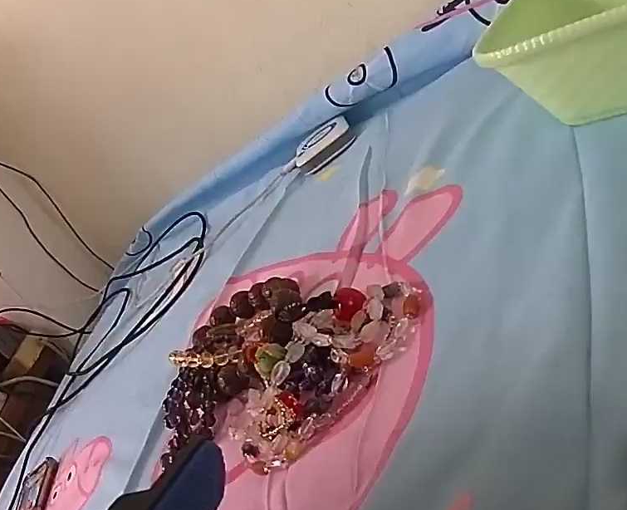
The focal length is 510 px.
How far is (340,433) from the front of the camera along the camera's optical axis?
181 mm

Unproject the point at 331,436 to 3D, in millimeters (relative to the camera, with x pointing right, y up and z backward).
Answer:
(5, -68, -183)

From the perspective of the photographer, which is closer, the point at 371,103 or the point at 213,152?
the point at 371,103

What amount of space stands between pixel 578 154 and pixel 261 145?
0.414 meters

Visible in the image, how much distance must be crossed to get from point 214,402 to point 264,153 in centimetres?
36.4

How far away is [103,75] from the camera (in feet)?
1.998

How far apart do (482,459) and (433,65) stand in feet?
1.251

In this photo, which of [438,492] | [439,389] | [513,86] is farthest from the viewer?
[513,86]

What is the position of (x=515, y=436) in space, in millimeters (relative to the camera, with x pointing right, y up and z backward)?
(55, -51, -127)

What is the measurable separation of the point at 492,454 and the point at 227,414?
0.157 metres

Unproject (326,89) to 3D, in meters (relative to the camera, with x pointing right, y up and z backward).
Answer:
(0.008, 0.166, -0.497)

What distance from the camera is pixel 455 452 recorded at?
138 mm

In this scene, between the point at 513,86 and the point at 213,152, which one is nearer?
the point at 513,86

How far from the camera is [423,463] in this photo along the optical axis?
0.144 metres

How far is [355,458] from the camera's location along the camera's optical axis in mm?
166

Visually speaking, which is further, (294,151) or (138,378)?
(294,151)

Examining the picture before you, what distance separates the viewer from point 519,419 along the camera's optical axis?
0.130 m

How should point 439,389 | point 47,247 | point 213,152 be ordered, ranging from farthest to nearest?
point 47,247
point 213,152
point 439,389

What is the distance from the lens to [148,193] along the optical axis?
2.363 ft

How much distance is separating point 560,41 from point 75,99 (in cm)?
66.0

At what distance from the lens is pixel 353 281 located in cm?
25.9

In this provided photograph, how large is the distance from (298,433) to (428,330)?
2.60 inches

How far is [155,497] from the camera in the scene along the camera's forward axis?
86 millimetres
